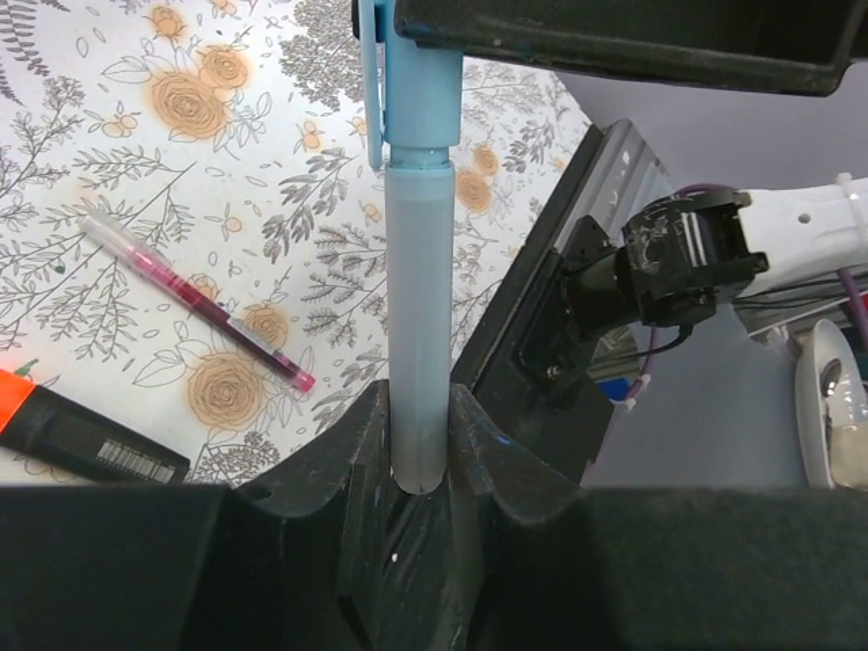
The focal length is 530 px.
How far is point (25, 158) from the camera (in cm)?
25.4
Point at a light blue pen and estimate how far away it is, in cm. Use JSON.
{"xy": [421, 121], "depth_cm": 9.6}
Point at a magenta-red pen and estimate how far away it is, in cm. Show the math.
Location: (98, 224)
Opposite edges: (85, 216), (313, 384)
Apparent size = √((313 − 85)² + (384 − 216)²) = 283 px
Physical size ≈ 14.1 cm
Depth = focal length × physical size / apparent size = 530 × 14.1 / 283 = 26.4 cm
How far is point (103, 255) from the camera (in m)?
0.263
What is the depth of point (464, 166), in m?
0.441
